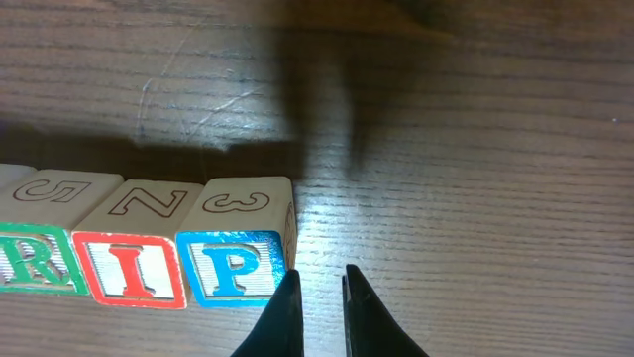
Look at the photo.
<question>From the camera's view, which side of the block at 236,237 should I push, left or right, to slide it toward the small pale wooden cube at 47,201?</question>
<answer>right</answer>
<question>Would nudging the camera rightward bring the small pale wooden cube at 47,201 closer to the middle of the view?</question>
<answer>no</answer>
